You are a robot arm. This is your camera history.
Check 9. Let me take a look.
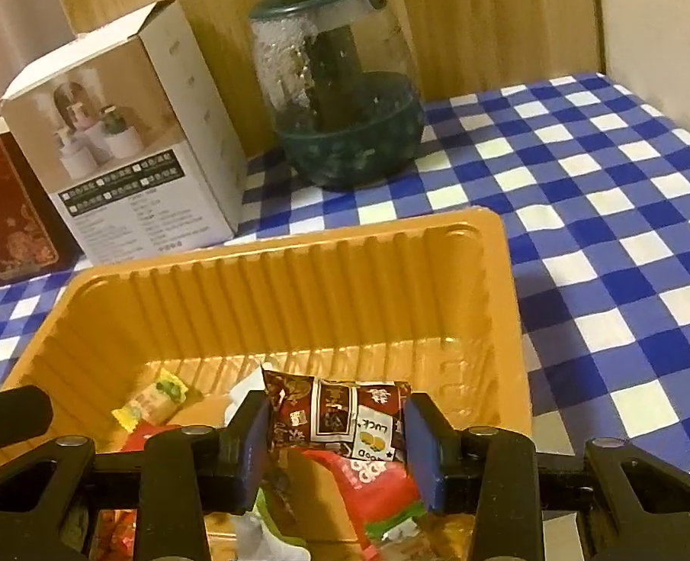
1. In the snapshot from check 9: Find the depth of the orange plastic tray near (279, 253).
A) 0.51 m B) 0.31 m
B
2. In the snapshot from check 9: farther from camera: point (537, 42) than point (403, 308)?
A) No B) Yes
B
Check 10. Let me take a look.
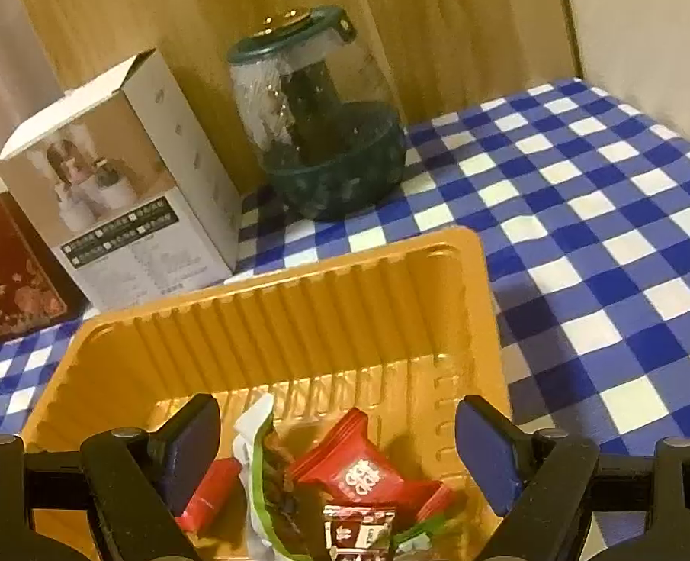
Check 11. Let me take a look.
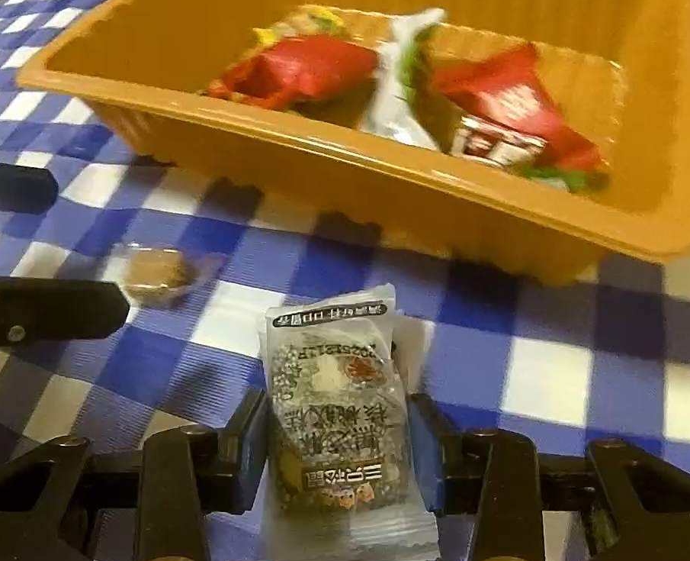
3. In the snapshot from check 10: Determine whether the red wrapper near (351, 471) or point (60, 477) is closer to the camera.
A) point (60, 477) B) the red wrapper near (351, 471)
A
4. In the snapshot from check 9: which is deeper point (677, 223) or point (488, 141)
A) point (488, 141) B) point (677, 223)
A
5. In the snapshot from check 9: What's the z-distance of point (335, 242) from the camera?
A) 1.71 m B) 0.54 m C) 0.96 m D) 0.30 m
D
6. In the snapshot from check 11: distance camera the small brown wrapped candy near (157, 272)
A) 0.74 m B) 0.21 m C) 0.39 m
B
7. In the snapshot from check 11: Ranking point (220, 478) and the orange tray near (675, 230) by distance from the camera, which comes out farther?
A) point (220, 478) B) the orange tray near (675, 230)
B
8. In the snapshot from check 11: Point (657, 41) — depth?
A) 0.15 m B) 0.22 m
B
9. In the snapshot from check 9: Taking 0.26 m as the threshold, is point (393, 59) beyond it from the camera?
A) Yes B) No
A
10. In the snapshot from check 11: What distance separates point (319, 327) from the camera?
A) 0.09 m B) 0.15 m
B
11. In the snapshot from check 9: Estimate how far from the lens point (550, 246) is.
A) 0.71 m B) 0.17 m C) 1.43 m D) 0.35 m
D
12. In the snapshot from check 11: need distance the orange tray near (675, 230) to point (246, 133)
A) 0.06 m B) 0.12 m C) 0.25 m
B
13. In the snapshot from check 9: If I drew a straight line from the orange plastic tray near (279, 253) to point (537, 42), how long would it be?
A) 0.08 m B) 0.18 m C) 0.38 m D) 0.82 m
C
